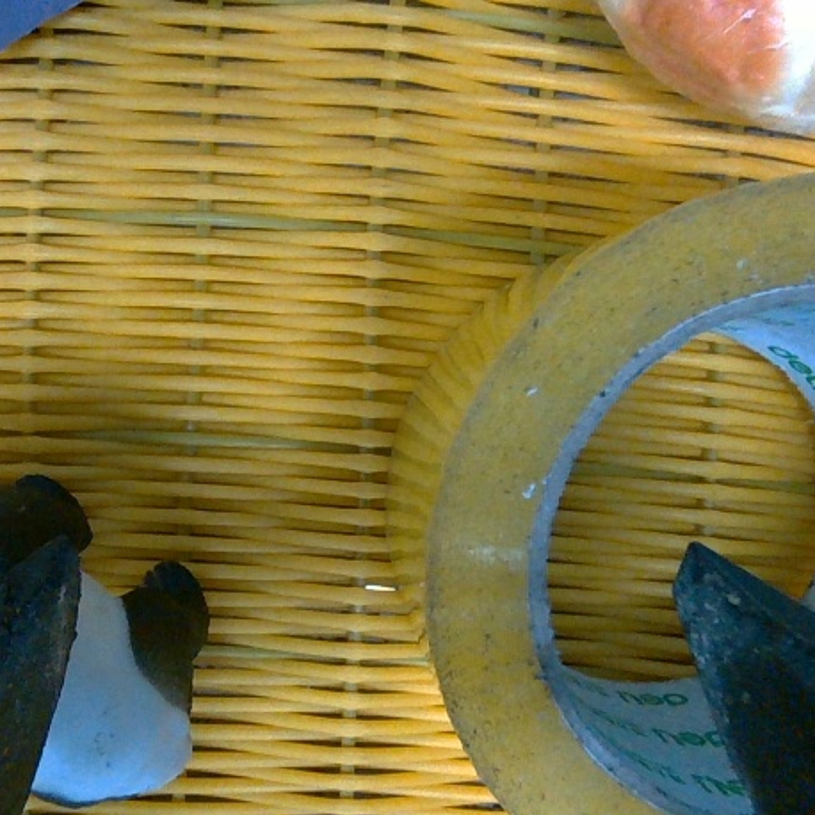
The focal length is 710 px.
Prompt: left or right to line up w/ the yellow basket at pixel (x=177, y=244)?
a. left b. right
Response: a

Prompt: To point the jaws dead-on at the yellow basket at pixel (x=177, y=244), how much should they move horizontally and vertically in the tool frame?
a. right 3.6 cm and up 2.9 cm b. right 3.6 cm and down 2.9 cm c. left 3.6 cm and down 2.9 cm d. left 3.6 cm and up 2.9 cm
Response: d

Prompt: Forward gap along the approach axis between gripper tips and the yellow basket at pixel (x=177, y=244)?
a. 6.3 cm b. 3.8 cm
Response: a

